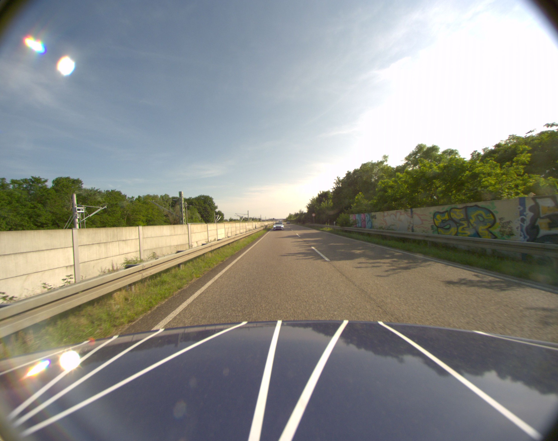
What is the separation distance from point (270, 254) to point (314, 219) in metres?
52.9

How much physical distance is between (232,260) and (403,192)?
1247cm

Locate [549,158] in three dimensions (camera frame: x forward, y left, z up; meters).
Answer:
(13.53, -18.64, 4.43)

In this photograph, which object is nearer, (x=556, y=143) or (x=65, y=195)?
(x=556, y=143)

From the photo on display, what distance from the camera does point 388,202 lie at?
735 inches

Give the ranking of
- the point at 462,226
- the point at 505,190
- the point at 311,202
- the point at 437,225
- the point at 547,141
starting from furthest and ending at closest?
1. the point at 311,202
2. the point at 547,141
3. the point at 437,225
4. the point at 462,226
5. the point at 505,190

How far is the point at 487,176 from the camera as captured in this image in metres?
8.34

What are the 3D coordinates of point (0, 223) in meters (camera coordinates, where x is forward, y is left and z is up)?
(27.91, 39.90, -0.14)

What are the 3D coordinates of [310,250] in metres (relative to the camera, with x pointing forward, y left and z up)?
(10.10, -1.57, -1.43)

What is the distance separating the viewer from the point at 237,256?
963cm

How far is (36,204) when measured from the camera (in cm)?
3512

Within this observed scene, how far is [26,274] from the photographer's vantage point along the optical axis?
8.92 meters

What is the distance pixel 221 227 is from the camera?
3769 cm

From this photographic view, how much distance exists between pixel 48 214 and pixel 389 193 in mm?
53437

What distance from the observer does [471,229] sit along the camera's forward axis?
9.07 metres

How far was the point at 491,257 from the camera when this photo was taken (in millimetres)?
7838

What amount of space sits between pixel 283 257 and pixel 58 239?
11.8 metres

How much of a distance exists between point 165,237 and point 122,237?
3933mm

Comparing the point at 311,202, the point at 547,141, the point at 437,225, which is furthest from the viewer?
the point at 311,202

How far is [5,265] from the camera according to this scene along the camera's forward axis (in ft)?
27.0

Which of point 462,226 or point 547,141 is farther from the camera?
point 547,141

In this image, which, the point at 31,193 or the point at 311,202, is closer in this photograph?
the point at 31,193

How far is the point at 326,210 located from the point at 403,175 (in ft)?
96.8
